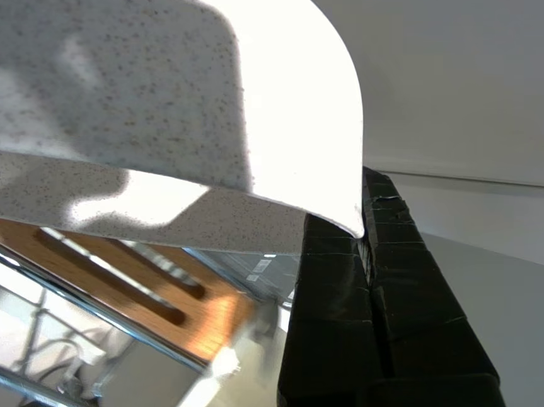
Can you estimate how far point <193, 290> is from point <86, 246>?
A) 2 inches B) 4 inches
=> A
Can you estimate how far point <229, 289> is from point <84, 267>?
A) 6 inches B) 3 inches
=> B
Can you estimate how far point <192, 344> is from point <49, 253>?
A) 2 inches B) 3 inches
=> B
